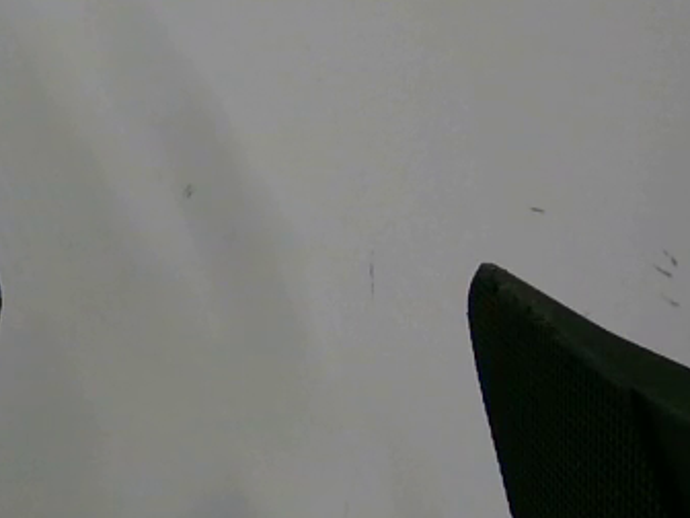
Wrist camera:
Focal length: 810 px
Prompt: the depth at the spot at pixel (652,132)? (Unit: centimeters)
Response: The camera is 40.5cm from the spot at pixel (652,132).

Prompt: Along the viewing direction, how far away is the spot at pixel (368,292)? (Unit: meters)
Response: The spot at pixel (368,292) sits about 0.276m away.

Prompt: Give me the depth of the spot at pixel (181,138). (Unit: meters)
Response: The depth is 0.248m.

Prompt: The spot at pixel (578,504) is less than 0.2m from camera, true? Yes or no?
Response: yes

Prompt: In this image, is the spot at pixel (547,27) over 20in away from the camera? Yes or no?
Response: no

